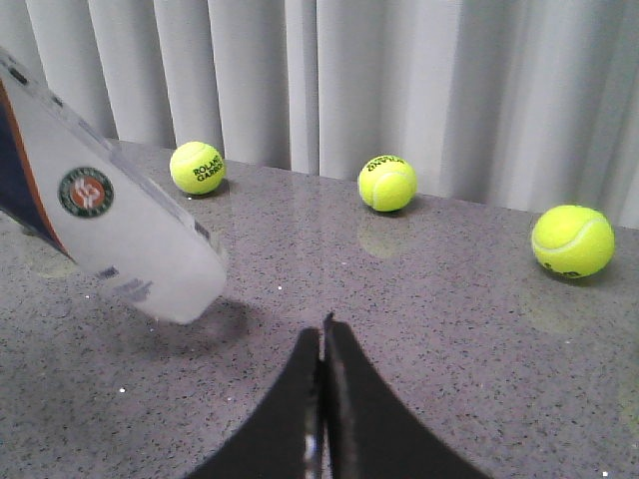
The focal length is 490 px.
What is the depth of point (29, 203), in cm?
28.3
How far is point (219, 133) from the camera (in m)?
0.761
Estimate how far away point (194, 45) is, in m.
0.699
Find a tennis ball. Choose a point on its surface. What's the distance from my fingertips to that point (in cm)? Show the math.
Where the fingertips would meet: at (329, 362), depth ≈ 11.7 cm
Tennis ball: at (573, 237), depth ≈ 43.8 cm
Forward = object depth - fingertip depth = 43.8 - 11.7 = 32.1 cm
Right of the fingertips ≈ 22.4 cm
Down from the fingertips ≈ -2.4 cm
Total distance = √(forward² + right² + down²) = √(32.1² + 22.4² + (-2.4)²) = 39.2 cm
